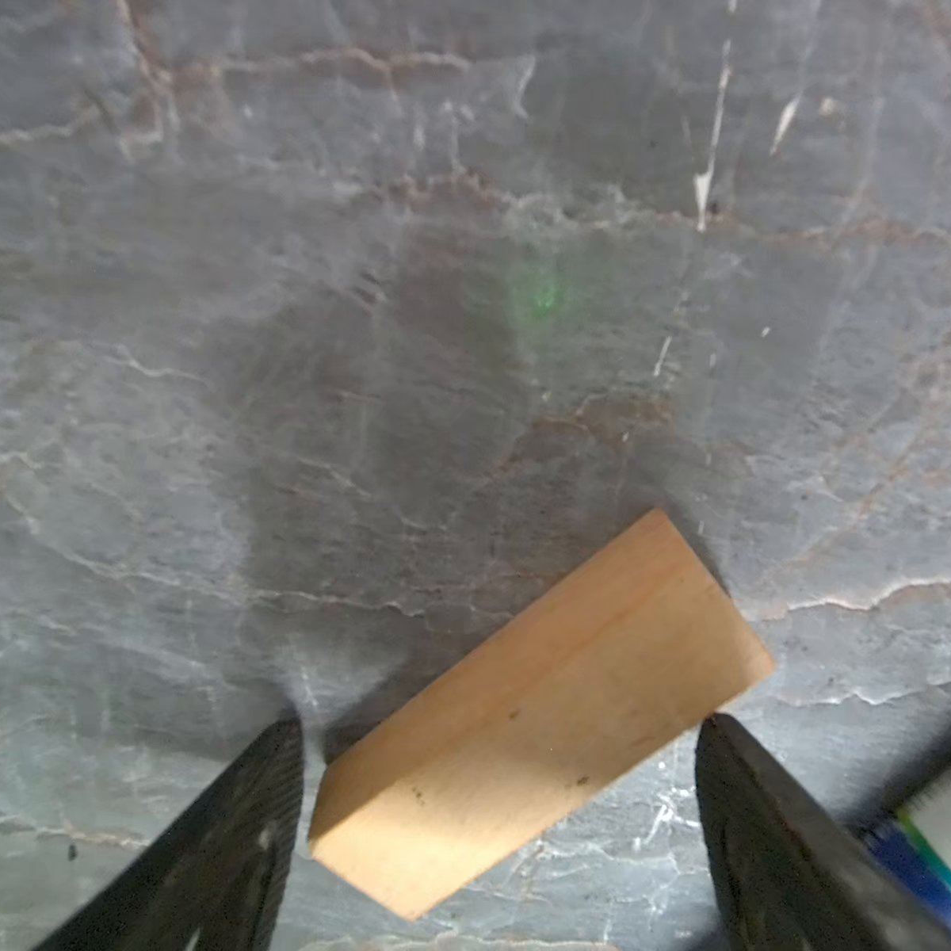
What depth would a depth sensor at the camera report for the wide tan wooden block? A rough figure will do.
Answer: approx. 77mm
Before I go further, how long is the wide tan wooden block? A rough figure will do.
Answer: approx. 75mm
